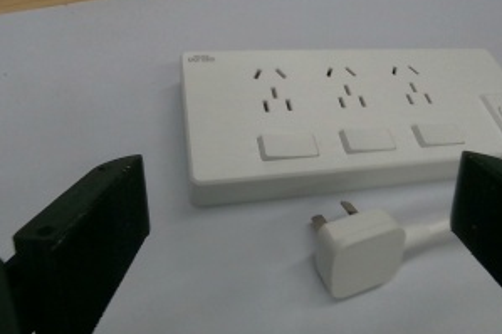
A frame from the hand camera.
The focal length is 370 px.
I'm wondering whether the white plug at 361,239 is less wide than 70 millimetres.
Yes
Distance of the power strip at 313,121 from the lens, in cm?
19 centimetres
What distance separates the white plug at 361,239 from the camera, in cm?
15 centimetres
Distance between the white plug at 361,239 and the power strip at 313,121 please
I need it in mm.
70 millimetres
